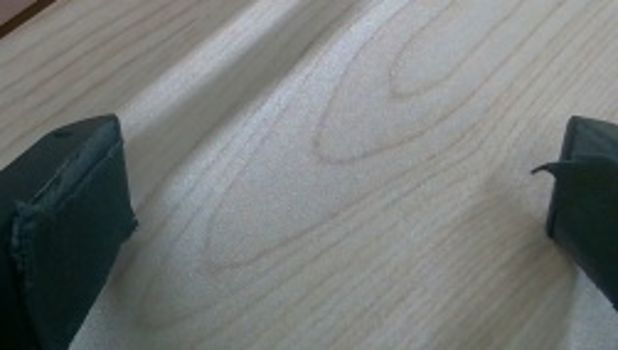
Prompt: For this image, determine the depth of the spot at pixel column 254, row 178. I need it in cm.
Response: 10.5 centimetres.

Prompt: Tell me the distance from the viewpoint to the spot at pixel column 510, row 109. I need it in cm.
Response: 11.3 centimetres.

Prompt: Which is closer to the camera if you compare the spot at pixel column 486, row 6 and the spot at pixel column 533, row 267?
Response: The spot at pixel column 533, row 267.

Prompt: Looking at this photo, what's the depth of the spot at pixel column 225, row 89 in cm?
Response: 11.3 centimetres.

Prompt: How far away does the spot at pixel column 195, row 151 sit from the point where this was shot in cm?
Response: 10.7 centimetres.

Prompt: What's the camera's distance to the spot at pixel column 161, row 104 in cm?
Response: 11.1 centimetres.

